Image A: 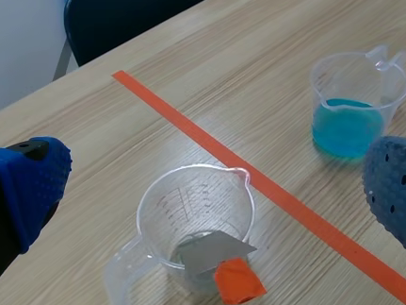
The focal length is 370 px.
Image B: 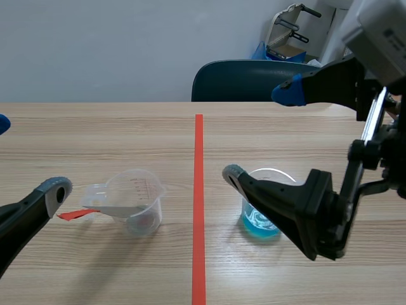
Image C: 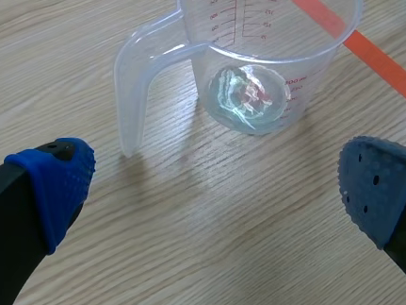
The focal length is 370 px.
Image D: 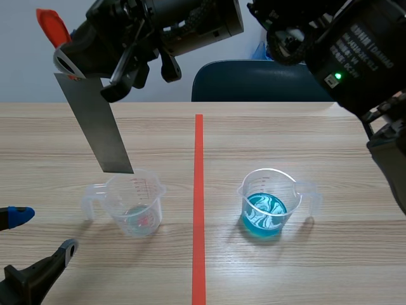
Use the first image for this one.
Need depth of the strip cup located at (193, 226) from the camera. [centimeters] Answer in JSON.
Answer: {"value_cm": 36.8}
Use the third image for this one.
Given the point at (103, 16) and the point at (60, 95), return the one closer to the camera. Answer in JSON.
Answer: {"value": "point at (60, 95)"}
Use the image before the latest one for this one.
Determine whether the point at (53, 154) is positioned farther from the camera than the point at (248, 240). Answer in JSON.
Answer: {"value": false}
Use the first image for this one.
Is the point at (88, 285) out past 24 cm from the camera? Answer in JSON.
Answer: {"value": true}
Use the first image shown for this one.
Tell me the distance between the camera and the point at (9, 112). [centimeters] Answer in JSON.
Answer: {"value_cm": 53.8}
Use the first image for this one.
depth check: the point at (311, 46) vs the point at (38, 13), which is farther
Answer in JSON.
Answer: {"value": "point at (38, 13)"}
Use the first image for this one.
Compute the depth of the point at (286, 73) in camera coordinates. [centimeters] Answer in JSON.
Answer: {"value_cm": 52.8}
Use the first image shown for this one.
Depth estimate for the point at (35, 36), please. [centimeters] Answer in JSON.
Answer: {"value_cm": 141.2}
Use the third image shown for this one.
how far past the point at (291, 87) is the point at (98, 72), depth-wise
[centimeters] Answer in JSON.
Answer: {"value_cm": 8.5}
